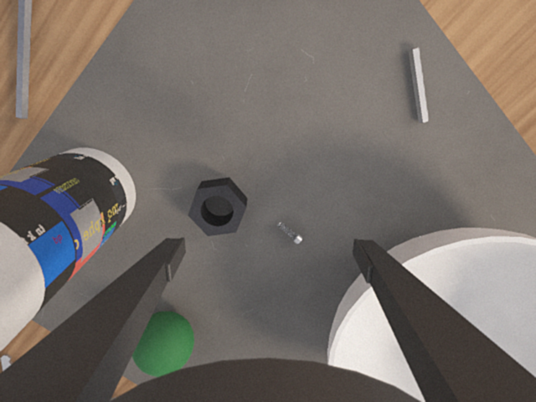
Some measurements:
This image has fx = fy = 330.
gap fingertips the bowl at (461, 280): 16.7 cm
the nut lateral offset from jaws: 3.6 cm to the left
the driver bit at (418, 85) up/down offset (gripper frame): 7.3 cm up
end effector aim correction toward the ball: 6.8 cm to the left / 8.7 cm down
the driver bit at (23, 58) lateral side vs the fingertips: left
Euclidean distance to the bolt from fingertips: 6.7 cm
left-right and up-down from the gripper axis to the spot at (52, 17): 12.0 cm to the left / 10.8 cm up
